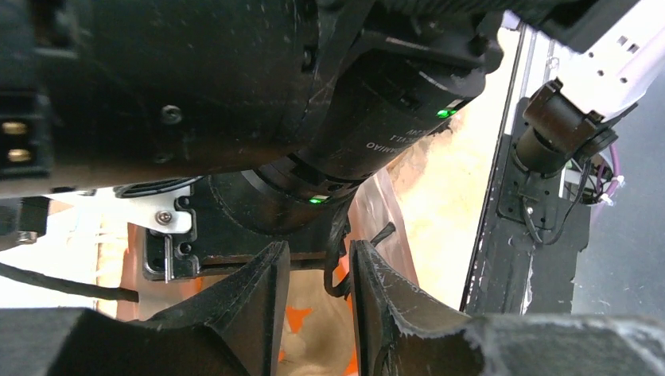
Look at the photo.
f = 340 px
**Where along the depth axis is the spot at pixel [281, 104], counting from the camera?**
6.5 cm.

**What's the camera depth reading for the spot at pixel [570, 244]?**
41.2 cm.

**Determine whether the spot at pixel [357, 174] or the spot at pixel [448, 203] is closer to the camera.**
The spot at pixel [357, 174].

